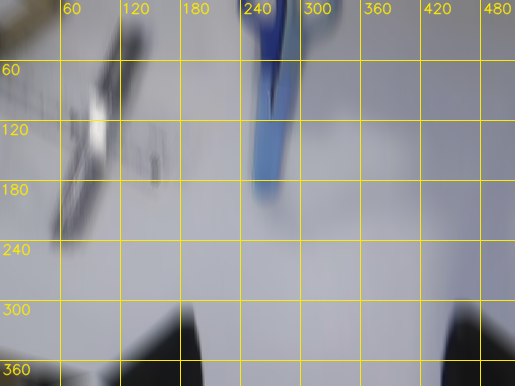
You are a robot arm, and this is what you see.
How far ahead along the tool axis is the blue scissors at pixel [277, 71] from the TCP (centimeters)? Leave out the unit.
18.1
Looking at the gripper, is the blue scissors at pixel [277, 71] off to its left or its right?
left
